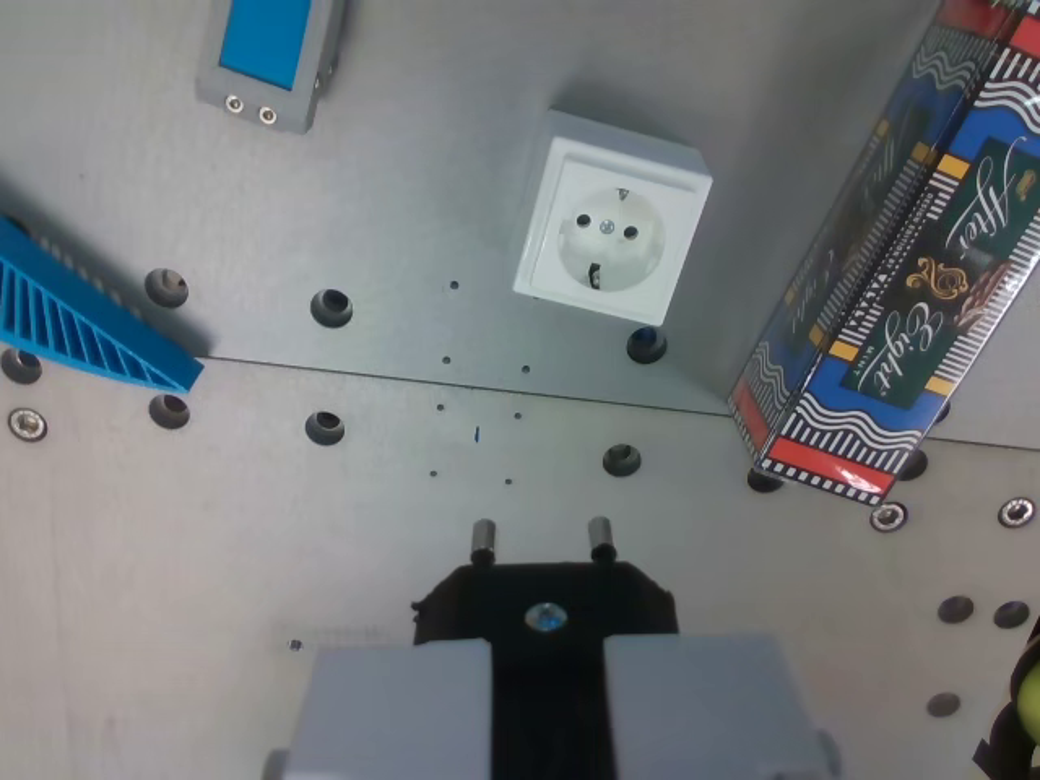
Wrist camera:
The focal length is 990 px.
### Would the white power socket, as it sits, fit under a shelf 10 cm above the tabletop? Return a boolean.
True

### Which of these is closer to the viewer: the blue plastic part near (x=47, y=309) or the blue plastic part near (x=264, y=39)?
blue plastic part near (x=264, y=39)

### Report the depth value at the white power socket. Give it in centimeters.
37.8

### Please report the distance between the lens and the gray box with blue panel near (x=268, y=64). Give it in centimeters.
34.8

